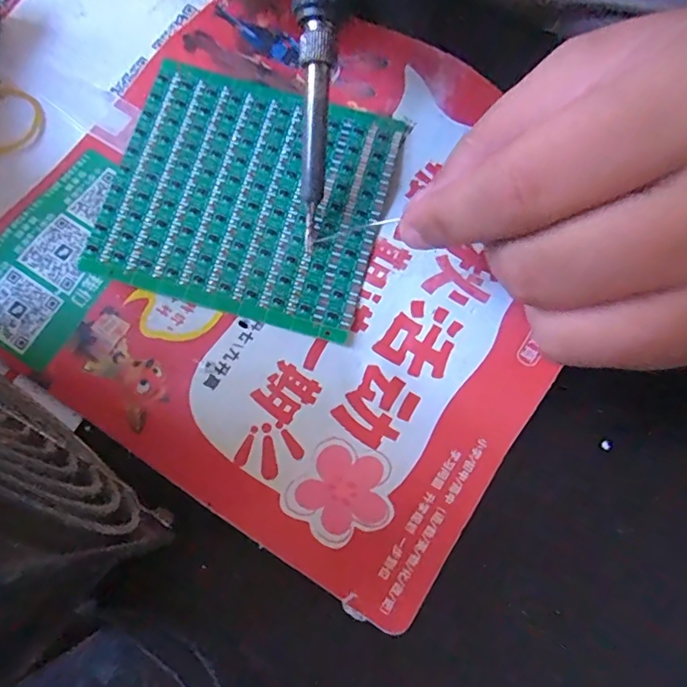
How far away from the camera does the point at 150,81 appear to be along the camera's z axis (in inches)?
8.19

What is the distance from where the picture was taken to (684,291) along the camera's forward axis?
0.396ft

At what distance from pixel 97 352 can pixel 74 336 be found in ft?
0.034

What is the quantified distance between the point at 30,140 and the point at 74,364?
99 mm

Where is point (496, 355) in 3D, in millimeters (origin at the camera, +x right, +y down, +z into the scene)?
(53, 5, 181)

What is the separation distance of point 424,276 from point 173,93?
0.122 m

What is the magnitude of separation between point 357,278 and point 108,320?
9.1 cm

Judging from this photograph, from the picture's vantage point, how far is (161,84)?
20.3cm

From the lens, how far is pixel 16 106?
0.205 m

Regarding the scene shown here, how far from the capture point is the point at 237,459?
0.527 feet

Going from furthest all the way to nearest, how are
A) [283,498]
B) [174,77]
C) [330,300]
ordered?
[174,77], [330,300], [283,498]

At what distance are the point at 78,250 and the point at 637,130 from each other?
0.171m

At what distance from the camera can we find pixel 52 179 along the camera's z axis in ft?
0.630

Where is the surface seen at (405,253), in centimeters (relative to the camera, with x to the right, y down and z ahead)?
(2.2, -3.2, 19.2)

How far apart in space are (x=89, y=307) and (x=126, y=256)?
0.075 feet

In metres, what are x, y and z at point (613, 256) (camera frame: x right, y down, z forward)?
(0.061, -0.019, 0.123)

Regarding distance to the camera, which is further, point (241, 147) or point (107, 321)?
point (241, 147)

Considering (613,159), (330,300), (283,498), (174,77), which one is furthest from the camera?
(174,77)

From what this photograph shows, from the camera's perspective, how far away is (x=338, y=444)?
0.170 m

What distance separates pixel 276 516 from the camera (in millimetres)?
159

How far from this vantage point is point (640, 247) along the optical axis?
12.0cm

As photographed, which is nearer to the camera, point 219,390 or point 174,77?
point 219,390
